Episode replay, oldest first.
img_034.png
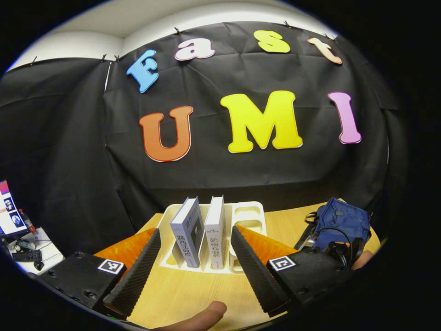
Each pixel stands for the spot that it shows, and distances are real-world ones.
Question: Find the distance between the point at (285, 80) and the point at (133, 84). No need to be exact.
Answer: around 1020 mm

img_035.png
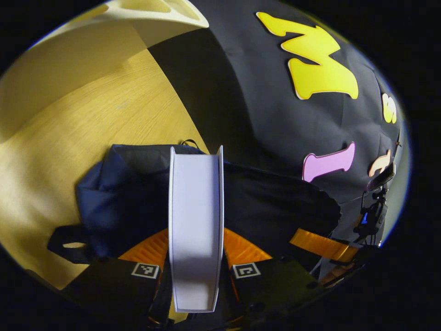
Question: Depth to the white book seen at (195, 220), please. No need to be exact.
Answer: around 102 mm

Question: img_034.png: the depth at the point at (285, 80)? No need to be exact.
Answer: around 591 mm

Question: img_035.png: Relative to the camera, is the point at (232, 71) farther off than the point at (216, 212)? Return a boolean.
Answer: true

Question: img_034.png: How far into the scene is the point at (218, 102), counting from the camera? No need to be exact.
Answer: around 685 mm

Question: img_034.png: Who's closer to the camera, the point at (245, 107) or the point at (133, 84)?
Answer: the point at (245, 107)

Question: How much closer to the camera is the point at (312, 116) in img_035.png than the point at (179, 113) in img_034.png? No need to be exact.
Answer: 450 mm

